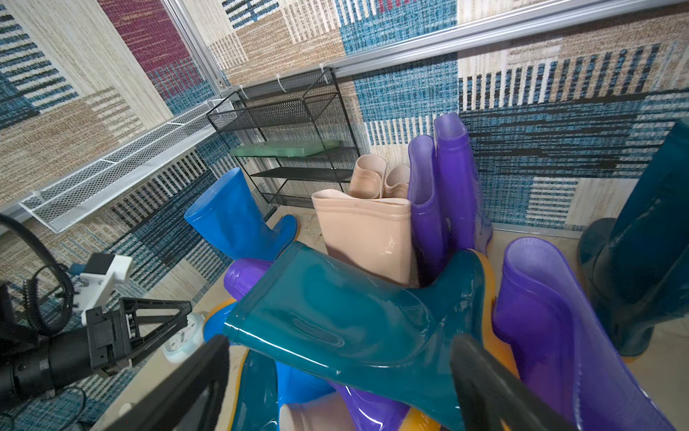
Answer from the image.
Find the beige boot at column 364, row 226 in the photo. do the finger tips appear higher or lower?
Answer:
In the photo, the finger tips appear lower than the beige boot at column 364, row 226.
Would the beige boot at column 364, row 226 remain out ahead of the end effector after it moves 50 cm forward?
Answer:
Nope.
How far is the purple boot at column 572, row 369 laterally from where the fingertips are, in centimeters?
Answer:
14.9 cm right, roughly.
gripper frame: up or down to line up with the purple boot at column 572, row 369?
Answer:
The gripper should go down.
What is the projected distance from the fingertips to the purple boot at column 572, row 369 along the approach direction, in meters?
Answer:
Roughly 0.037 m.
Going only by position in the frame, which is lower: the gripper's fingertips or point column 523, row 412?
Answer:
In the frame, point column 523, row 412 appears lower than the gripper's fingertips.
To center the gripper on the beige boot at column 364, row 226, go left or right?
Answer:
Right, that's it.
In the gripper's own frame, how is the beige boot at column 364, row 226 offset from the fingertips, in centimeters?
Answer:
It's 2.9 cm right, 6.5 cm down and 20.8 cm forward in the gripper's frame.
